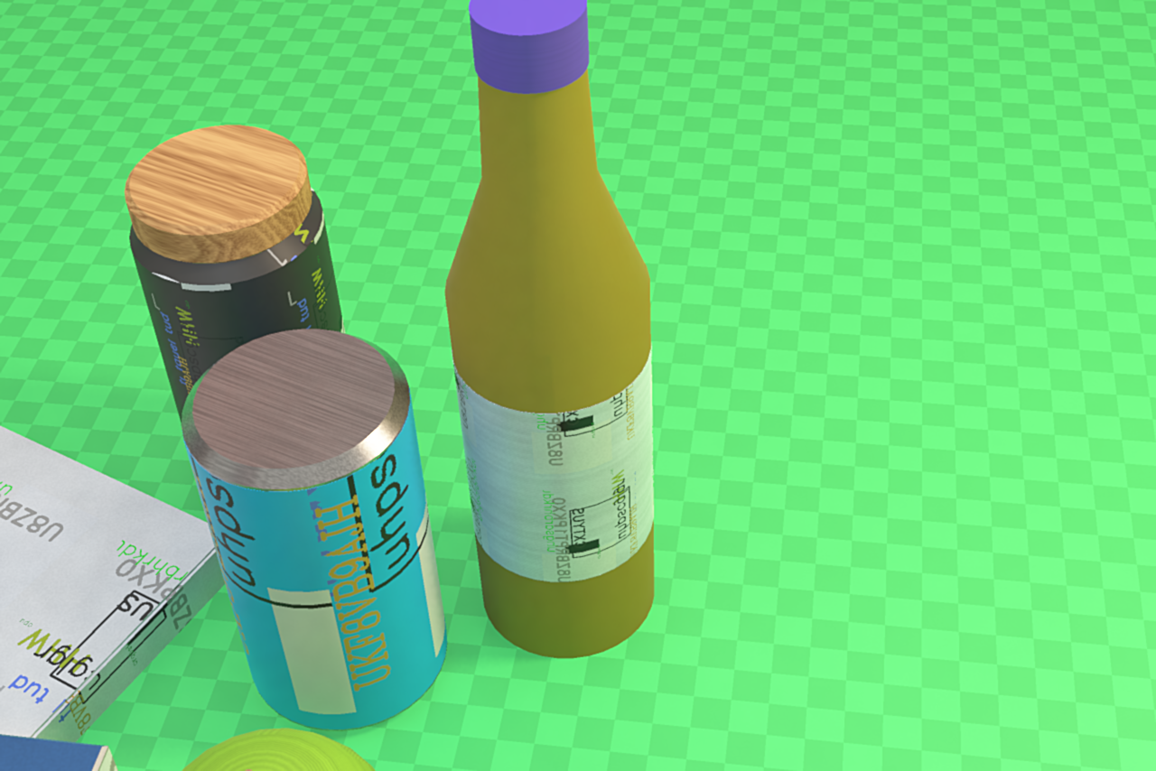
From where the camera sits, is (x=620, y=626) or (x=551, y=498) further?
(x=620, y=626)

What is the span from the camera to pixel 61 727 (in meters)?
0.53

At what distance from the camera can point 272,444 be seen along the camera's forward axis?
46.6cm

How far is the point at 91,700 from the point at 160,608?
0.122 ft

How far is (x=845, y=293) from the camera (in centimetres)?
68.9

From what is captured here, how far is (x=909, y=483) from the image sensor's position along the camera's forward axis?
611 mm

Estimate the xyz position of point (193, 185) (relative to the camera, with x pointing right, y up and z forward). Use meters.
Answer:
(-0.122, 0.063, 0.528)

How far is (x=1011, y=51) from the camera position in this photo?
815 mm

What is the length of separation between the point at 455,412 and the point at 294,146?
144mm

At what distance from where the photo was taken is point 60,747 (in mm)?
349

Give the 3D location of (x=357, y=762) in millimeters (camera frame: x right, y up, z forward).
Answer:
(-62, -106, 467)

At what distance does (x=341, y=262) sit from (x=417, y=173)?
0.07 metres

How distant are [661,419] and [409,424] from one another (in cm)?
17.8

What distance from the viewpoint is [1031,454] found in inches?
24.37

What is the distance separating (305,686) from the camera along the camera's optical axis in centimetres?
52.2

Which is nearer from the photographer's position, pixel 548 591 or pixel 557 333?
pixel 557 333

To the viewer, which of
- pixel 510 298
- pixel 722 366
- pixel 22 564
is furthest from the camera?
pixel 722 366
